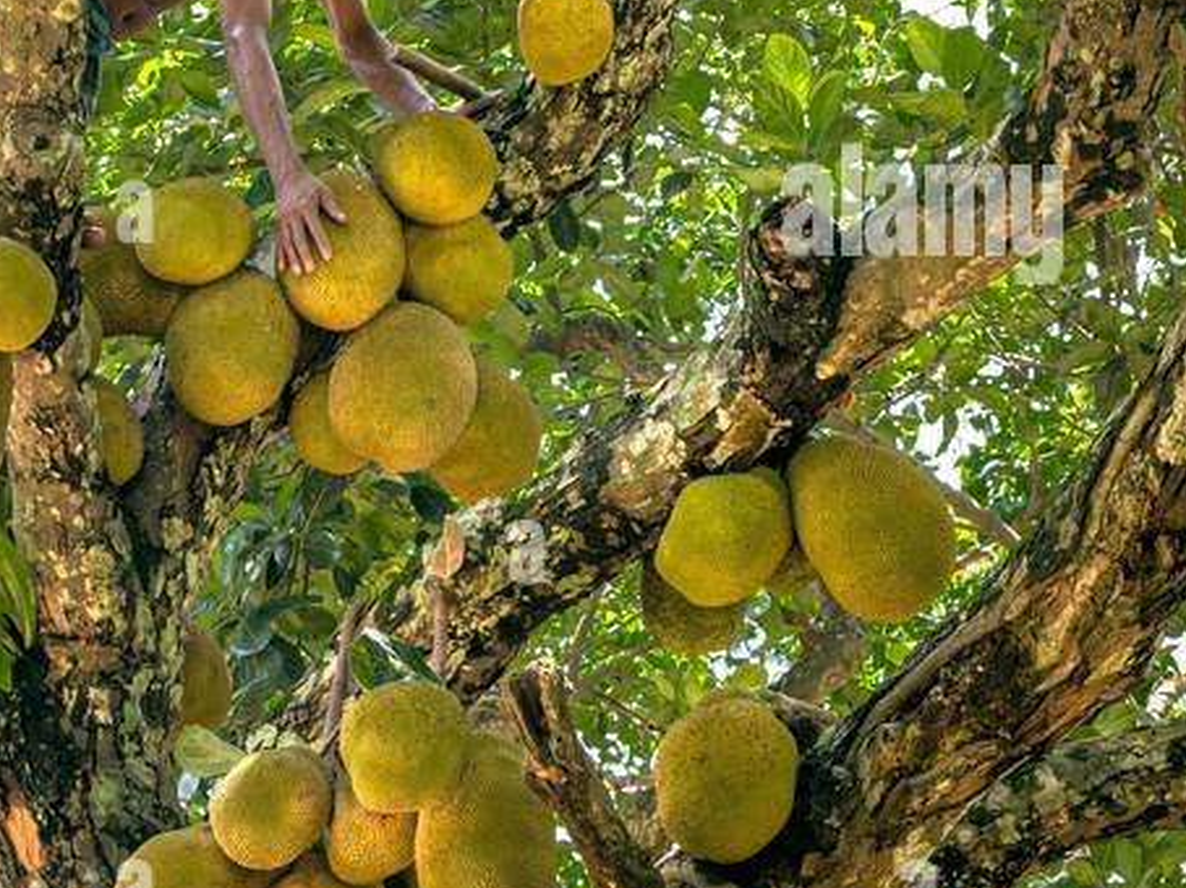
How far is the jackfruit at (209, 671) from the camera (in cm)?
334.0
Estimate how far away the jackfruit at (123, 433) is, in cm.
304.1
